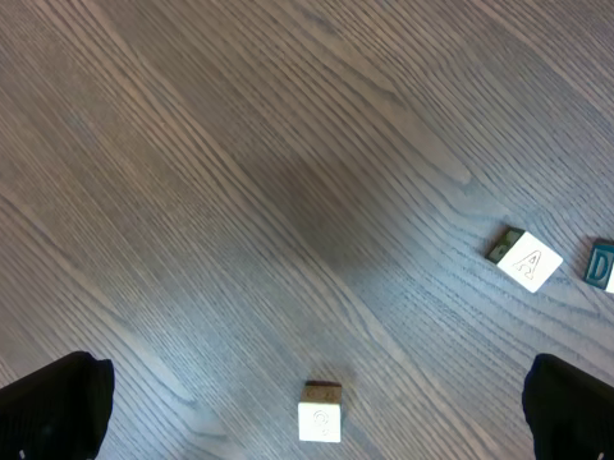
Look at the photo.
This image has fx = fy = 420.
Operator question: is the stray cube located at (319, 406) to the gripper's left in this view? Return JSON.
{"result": false}
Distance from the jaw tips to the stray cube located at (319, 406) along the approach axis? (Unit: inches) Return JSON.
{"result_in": 5.6}
